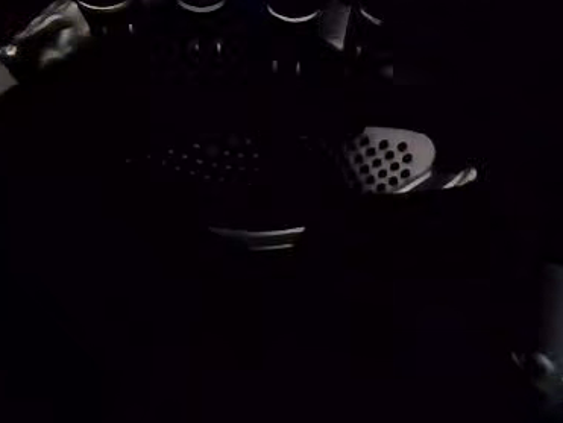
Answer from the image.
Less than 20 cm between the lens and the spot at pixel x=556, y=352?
Yes
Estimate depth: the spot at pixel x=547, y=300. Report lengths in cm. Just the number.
8.0
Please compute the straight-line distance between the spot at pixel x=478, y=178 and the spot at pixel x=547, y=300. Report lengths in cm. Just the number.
2.5
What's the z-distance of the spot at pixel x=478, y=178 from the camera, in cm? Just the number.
8.2
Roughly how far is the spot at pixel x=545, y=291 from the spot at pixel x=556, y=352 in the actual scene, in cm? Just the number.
1.1
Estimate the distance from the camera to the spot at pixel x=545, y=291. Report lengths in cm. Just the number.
8.0
